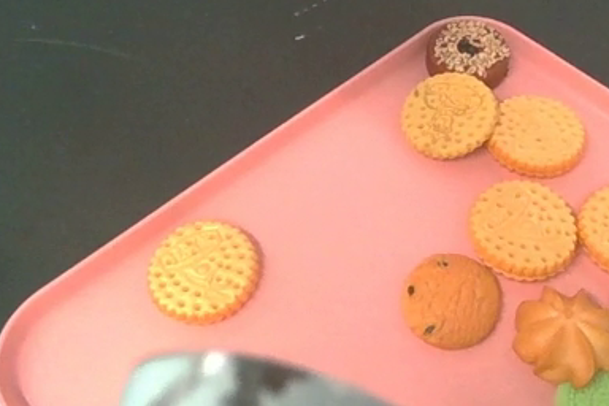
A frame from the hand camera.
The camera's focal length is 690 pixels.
Width of the orange cookie seen at (454, 294) please. Tell me briefly. Answer: The orange cookie seen at (454, 294): about 0.041 m.
Now find how far the orange cookie seen at (454, 294) is from the pink tray seen at (346, 221). Tell me briefly. Answer: That's roughly 0.060 m.
